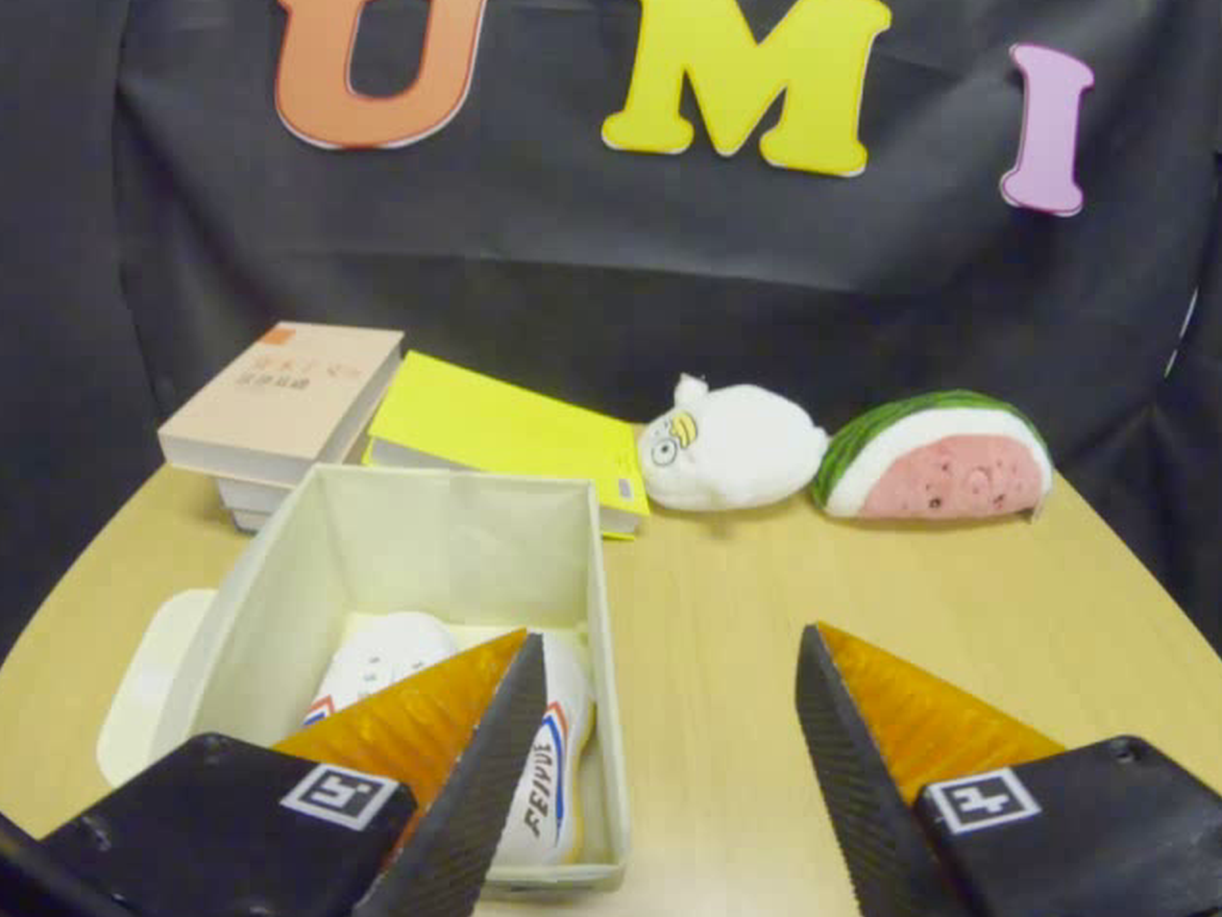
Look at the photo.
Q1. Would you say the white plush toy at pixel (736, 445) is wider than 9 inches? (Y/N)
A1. N

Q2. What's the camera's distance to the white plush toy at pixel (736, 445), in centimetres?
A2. 52.3 centimetres

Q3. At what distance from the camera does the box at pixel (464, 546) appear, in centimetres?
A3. 35.5 centimetres

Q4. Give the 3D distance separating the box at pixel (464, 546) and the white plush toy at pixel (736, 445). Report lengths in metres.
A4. 0.254 metres

